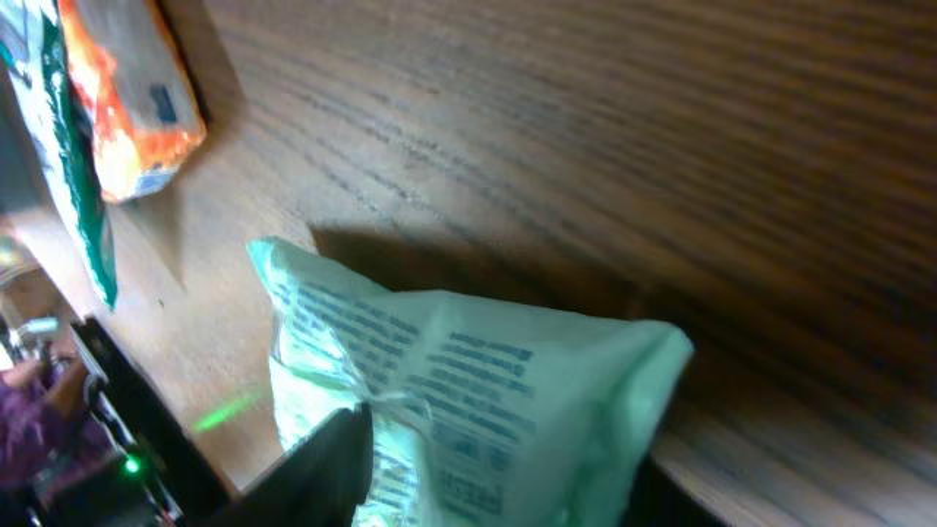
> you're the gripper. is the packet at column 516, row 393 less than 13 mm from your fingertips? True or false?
false
